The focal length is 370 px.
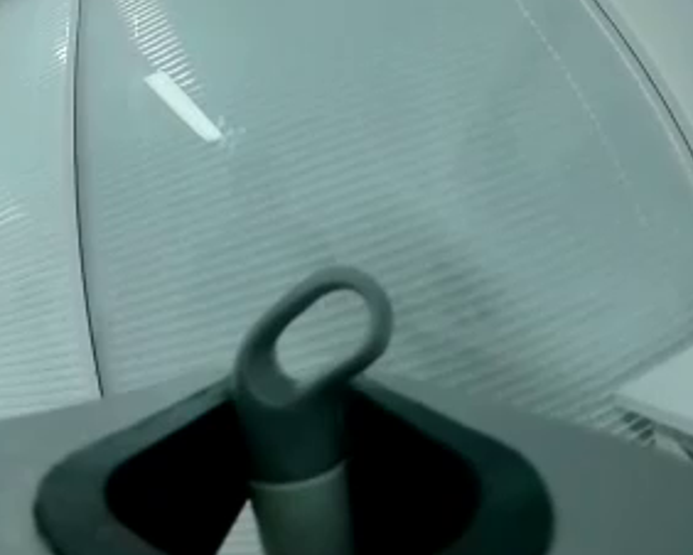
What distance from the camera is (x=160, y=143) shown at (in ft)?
2.041

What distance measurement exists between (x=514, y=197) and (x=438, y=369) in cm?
29.5

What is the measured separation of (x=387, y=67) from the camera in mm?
596

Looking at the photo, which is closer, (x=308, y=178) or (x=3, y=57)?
(x=308, y=178)

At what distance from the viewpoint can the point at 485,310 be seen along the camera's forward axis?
56.5 centimetres

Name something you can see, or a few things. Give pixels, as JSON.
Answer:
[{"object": "grey loop-ended broom handle", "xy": [301, 475]}]

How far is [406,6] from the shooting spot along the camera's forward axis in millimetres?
600

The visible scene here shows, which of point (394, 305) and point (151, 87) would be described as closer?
point (394, 305)

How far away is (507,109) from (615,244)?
29.1 centimetres

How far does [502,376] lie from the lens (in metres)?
0.558

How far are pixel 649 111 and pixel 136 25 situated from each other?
3.652 ft

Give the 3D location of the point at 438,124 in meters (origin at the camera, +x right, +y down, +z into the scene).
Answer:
(0.161, -0.254, 0.584)

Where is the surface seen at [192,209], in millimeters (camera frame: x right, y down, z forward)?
(-269, -112, 608)

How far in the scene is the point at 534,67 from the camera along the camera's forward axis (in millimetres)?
575

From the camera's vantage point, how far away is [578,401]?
21.50 inches

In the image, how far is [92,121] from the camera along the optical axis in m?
0.640

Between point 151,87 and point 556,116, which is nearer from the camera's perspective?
point 556,116

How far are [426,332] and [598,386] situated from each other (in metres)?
0.295
